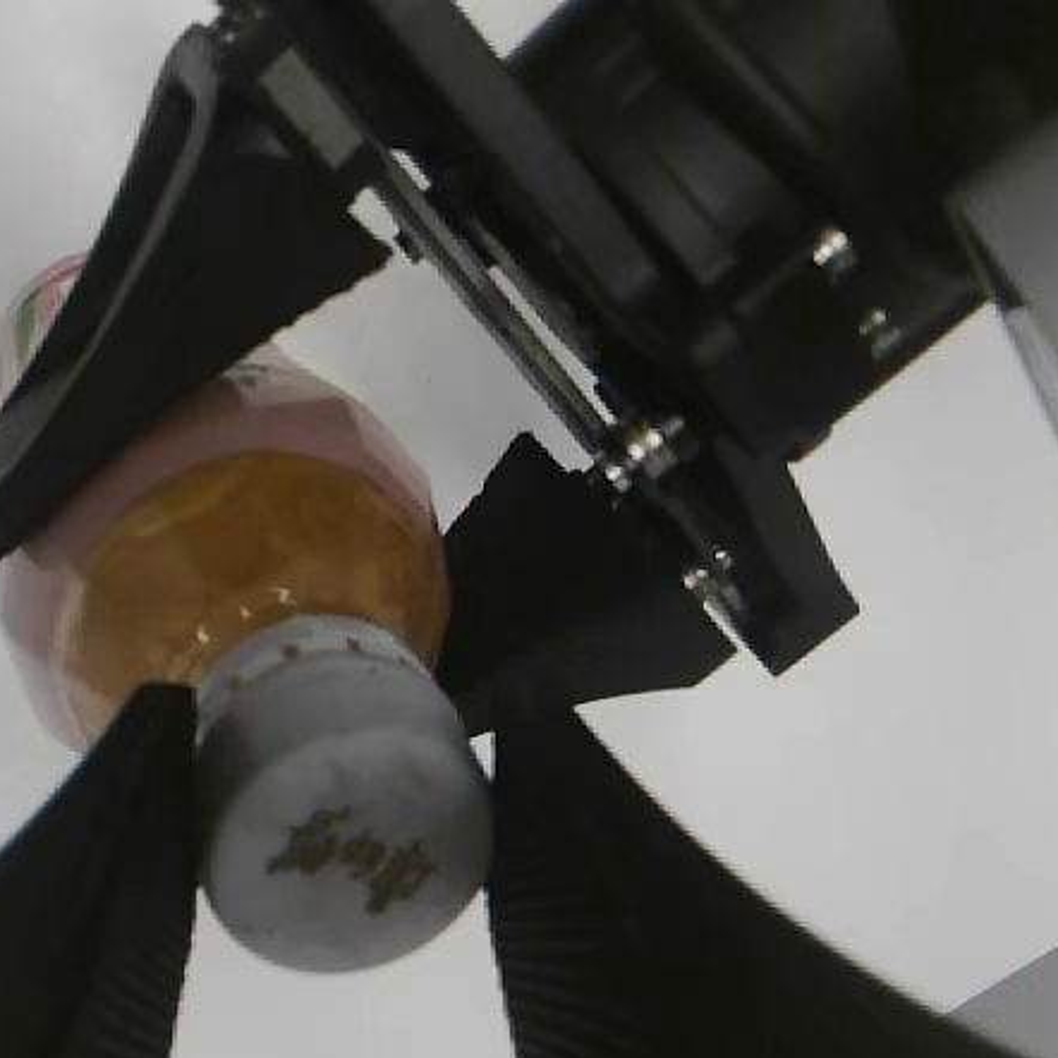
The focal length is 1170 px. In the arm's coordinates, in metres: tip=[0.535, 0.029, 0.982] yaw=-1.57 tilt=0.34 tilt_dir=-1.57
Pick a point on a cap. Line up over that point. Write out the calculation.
Cap: at (343, 827)
Where the gripper would land: (348, 776)
Error right in the picture: about -0.004 m
Error up in the picture: about 0.001 m
Picture right, in the arm's axes = (cos(yaw), sin(yaw)) = (cos(-1.57), sin(-1.57)) = (0.001, -1.000)
Picture up, in the arm's axes = (-sin(yaw), cos(yaw)) = (1.000, 0.001)
Move = error right * picture right + error up * picture up = -0.004 * (0.001, -1.000) + 0.001 * (1.000, 0.001) = (0.001, 0.004) m
New position = tip + move = (0.535, 0.029) + (0.001, 0.004) = (0.536, 0.033) m
Length of the move = sqrt(0.001^2 + 0.004^2) = 0.004 m
Lined up to begin with (within 0.02 m)? 0.004 < 0.02, so yes
